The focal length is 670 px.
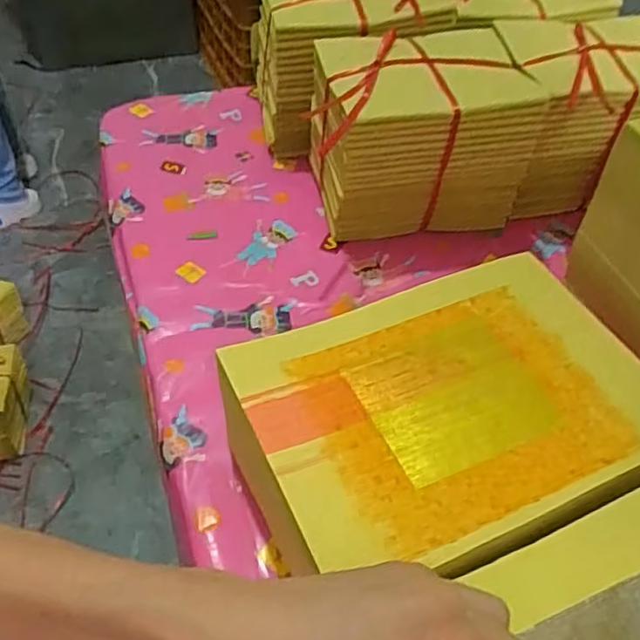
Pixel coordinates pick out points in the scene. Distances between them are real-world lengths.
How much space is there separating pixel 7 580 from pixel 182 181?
0.44 m

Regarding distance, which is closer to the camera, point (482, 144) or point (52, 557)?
point (52, 557)

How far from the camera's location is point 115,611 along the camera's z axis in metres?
0.24

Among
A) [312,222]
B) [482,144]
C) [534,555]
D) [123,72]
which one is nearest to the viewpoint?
[534,555]

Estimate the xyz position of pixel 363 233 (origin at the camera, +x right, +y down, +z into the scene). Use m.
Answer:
(0.037, -0.074, 0.577)

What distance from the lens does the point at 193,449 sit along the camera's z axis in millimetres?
442

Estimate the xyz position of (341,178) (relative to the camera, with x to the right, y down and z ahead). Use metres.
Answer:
(0.017, -0.112, 0.531)

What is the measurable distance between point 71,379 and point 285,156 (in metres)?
0.92

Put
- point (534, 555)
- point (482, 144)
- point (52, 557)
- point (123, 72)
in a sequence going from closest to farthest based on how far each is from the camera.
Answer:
1. point (52, 557)
2. point (534, 555)
3. point (482, 144)
4. point (123, 72)

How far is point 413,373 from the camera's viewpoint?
0.39 metres

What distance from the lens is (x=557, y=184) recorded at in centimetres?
59.3

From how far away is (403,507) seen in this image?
339 mm

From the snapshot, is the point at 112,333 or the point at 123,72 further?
the point at 123,72

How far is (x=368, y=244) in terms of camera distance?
0.58 meters

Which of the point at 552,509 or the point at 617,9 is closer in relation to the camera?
the point at 552,509

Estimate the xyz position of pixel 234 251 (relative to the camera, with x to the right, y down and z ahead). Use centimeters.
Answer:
(-7.1, -5.8, 56.8)

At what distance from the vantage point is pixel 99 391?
1349 millimetres

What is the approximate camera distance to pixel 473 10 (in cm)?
60.8

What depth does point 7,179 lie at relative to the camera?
1.58 metres

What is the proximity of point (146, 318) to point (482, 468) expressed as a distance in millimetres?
280

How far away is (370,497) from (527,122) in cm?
33.4

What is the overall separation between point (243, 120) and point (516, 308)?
1.265 feet

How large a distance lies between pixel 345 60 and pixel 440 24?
3.73 inches
